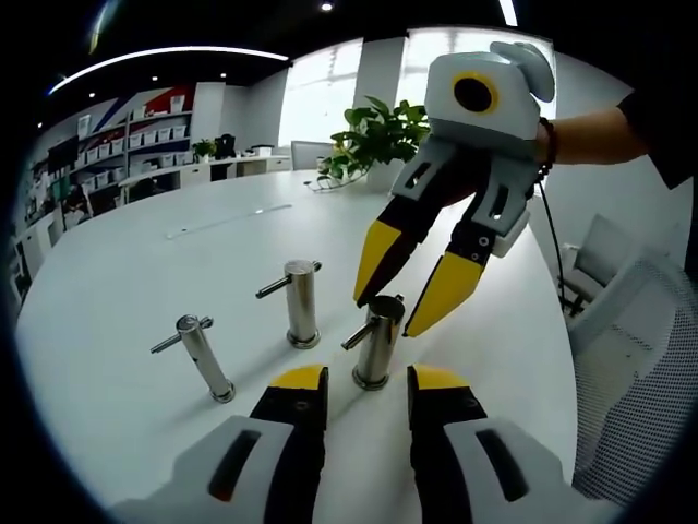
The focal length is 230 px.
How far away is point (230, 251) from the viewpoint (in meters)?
0.281

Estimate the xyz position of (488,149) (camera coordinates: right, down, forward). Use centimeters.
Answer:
(8.1, -7.6, 12.0)

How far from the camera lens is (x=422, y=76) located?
1920 millimetres

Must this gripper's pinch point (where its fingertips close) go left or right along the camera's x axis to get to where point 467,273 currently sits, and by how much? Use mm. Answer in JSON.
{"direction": "right", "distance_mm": 47}

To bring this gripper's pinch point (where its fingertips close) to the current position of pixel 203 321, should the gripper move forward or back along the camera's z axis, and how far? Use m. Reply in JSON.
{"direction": "back", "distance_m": 0.023}

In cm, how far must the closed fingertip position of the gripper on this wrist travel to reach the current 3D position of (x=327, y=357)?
5.5

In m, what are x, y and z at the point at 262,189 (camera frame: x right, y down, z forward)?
(-0.326, -0.248, 0.667)

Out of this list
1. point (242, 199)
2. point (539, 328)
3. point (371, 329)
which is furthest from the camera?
point (242, 199)

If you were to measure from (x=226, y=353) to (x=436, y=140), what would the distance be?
0.219 metres

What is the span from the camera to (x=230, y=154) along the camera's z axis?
2.900 metres

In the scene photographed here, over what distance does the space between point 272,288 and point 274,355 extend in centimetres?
6.0

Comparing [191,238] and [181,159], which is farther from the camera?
[181,159]

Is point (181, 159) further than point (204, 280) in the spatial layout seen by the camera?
Yes

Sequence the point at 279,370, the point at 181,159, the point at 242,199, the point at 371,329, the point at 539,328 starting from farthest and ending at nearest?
the point at 181,159, the point at 242,199, the point at 539,328, the point at 279,370, the point at 371,329

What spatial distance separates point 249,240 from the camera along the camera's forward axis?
1.046ft

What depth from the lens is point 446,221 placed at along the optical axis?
564 mm

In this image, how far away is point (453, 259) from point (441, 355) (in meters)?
0.103

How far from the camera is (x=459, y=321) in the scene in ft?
0.700

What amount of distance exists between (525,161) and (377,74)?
122.58 inches

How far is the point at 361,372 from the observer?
0.138 metres

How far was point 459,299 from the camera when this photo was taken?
10.3cm

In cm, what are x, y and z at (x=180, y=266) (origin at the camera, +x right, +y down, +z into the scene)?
(-23.6, 0.1, 23.0)

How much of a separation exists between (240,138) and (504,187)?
609.6 cm

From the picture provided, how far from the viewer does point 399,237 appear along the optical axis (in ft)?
0.405

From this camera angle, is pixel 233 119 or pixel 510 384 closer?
pixel 510 384

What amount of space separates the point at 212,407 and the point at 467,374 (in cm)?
18.5

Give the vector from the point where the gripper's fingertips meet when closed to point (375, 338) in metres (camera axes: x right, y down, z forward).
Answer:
(0.003, -0.020, 0.003)
